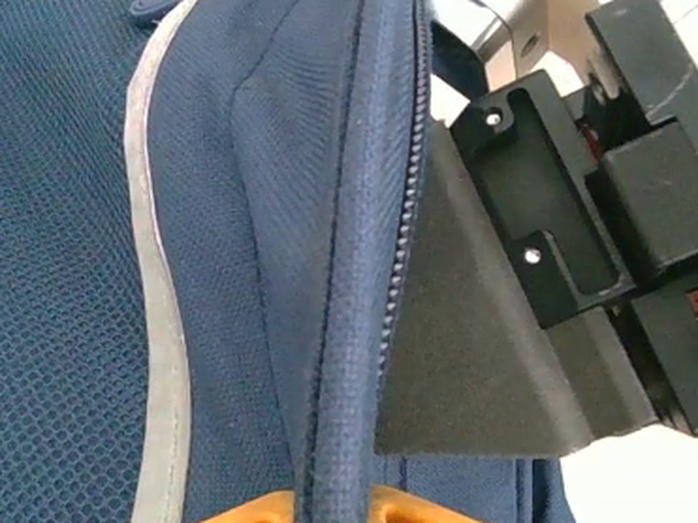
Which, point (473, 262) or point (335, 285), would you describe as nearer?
point (335, 285)

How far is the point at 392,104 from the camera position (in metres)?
0.086

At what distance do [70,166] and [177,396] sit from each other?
0.232 feet

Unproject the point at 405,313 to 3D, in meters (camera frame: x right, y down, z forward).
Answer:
(0.010, 0.009, 0.126)

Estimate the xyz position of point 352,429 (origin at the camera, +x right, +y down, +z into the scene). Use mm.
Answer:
(0, 17, 72)

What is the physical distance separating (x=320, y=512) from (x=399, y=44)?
2.17 inches

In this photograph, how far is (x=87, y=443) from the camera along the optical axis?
159 mm

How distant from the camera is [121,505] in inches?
6.03

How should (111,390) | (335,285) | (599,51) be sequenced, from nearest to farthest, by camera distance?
(335,285) < (599,51) < (111,390)

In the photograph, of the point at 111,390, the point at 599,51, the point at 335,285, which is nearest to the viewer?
the point at 335,285

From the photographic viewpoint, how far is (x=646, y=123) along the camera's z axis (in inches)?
4.39

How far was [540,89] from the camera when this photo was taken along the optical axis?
0.422ft

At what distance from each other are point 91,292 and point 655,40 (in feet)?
0.436

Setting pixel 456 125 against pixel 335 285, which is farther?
pixel 456 125

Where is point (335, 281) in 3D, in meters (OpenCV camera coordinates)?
(-0.001, 0.002, 0.078)

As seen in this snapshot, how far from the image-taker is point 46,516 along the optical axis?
0.494 ft

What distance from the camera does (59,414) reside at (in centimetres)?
16.0

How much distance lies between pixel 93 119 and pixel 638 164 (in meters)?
0.140

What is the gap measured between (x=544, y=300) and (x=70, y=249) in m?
0.117

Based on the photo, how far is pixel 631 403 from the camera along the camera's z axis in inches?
4.63

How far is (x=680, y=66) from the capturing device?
0.111 metres

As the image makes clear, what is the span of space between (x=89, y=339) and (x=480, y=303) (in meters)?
0.096

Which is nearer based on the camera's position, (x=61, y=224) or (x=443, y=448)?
(x=443, y=448)
